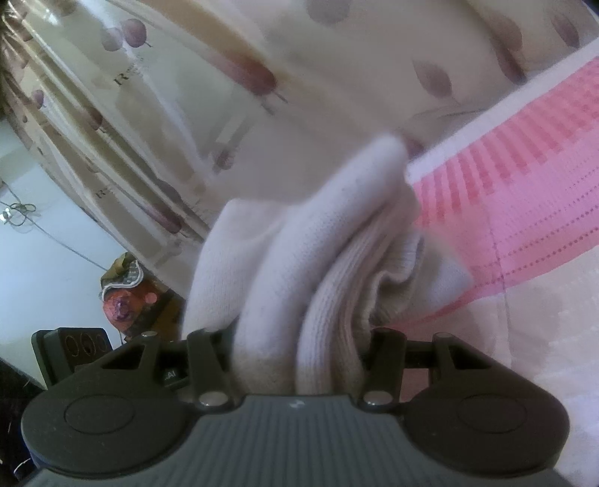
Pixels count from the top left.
Input: Camera-to-surface at column 259, row 319 range (mm)? Just the number.
Output: 86
Input: What is the depth value of the surface at column 137, row 239 (mm)? Just the number.
Output: 1071
Input: camera to the surface at column 216, row 40 longer than camera to the surface at column 96, row 244? True or false?
Output: false
Input: From where the camera sits, does the surface at column 427, row 322 lie nearer than the surface at column 146, row 236? True or false?
Output: true
Input: From this vantage point, how far off is the surface at column 182, row 244 (mm)? Just the number.
Output: 1053
